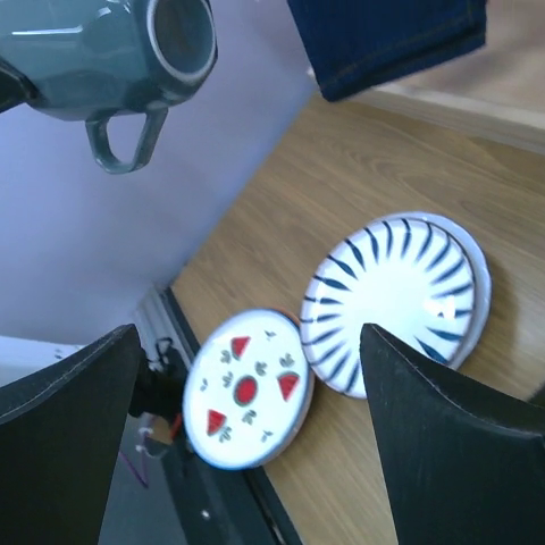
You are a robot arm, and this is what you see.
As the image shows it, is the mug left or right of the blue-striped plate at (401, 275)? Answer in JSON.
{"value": "left"}

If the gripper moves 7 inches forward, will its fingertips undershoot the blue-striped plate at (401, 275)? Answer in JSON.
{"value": true}

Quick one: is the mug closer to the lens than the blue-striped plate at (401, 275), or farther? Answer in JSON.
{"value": "closer"}

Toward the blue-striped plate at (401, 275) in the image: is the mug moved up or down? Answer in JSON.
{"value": "down"}

